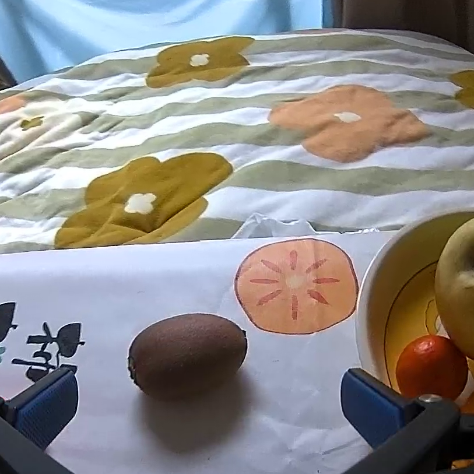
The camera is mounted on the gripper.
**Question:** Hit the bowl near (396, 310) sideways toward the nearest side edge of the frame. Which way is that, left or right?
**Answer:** right

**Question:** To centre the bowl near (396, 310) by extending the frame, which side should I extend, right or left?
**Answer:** right

